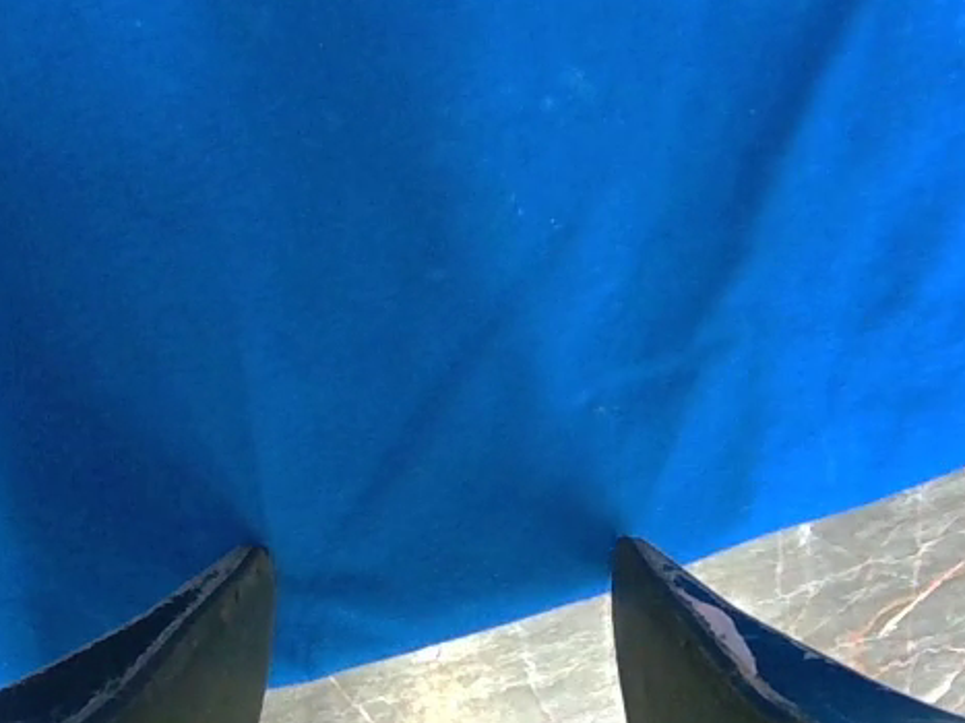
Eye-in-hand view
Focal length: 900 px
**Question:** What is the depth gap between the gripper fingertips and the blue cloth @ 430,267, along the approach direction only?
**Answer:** Around 2.3 centimetres.

